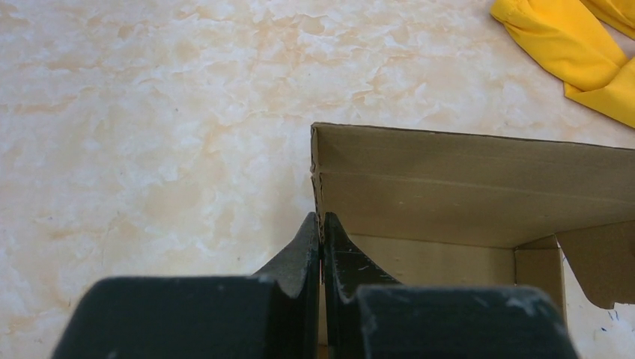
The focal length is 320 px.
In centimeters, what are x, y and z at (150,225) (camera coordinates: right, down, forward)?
(-15.0, 4.0, 28.0)

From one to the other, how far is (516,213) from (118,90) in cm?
36.5

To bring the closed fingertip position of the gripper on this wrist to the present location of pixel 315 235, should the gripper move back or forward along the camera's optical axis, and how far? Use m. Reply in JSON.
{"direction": "back", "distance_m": 0.036}

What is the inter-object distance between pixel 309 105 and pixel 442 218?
0.567 ft

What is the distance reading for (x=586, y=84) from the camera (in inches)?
12.79

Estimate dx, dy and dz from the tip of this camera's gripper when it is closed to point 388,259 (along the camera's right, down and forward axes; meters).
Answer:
(0.055, 0.048, 0.122)

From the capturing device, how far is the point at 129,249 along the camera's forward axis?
27.3cm

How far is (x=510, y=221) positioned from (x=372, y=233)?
102 mm

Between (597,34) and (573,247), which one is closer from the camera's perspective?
(573,247)

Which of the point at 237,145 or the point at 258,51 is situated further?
the point at 258,51

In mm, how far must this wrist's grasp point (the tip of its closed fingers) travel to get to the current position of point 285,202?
145

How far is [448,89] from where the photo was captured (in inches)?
13.20

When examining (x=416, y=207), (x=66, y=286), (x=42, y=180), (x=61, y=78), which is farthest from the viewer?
(x=61, y=78)

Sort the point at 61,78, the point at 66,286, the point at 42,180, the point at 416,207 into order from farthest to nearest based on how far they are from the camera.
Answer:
1. the point at 61,78
2. the point at 42,180
3. the point at 66,286
4. the point at 416,207

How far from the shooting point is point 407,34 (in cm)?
35.7

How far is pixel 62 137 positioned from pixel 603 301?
43.9cm

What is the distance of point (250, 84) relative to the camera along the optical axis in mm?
329

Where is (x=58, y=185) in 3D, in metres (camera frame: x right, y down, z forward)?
(-0.238, 0.006, 0.289)

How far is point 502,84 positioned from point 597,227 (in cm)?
19.7

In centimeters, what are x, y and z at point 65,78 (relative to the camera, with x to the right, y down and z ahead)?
(-26.2, -10.3, 32.6)

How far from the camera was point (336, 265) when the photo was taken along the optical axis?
0.087 m

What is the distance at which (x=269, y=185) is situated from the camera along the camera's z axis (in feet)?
0.968

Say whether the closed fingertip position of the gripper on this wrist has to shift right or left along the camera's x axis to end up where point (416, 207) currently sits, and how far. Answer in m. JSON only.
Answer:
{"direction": "right", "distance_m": 0.060}

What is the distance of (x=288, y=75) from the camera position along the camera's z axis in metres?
0.334

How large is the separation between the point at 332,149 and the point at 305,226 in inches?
1.59

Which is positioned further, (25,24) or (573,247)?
(25,24)

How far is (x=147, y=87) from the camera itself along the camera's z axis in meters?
0.325
